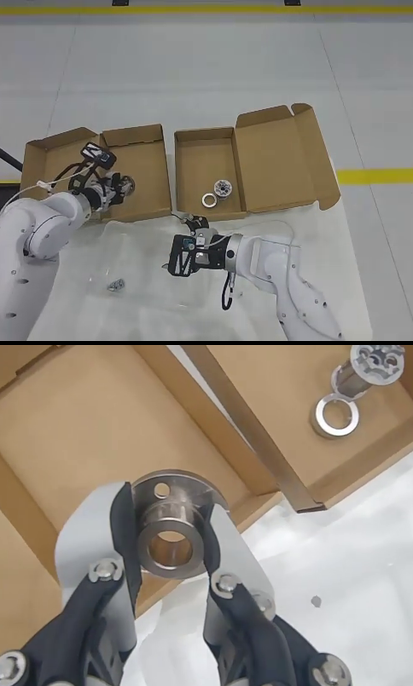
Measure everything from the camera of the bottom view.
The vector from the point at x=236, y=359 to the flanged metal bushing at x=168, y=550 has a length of thirty centimetres.
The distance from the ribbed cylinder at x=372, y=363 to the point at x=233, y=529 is thirty-one centimetres.
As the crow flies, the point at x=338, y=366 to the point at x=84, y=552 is thirty-nine centimetres.
